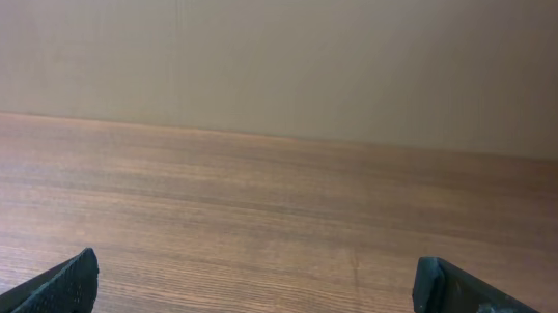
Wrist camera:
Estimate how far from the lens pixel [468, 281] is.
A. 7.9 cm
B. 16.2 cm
A. 7.9 cm
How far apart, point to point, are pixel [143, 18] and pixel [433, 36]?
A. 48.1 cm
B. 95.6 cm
A. 48.1 cm
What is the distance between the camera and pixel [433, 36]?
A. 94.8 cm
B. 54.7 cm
B. 54.7 cm
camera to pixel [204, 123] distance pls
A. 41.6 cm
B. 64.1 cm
B. 64.1 cm
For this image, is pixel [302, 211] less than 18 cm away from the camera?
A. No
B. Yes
A. No
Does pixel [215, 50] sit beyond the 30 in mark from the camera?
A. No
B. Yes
A. No
